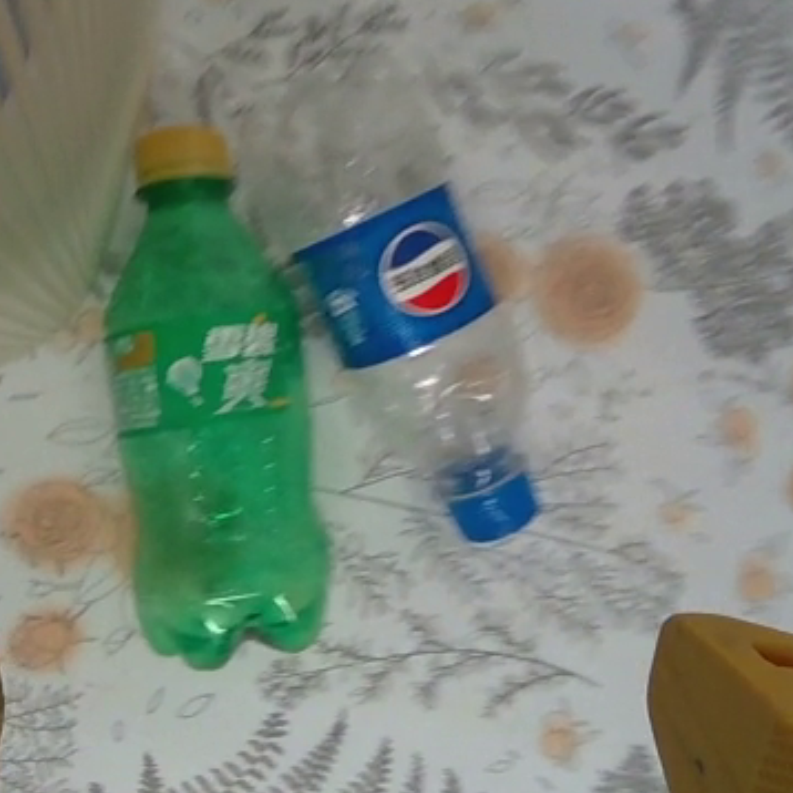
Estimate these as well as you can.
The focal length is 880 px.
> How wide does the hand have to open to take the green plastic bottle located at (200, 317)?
56 millimetres.
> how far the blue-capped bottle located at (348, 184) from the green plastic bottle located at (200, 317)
60 millimetres.
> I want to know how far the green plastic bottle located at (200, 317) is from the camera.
246 millimetres.
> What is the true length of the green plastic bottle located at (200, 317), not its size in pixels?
155 millimetres.
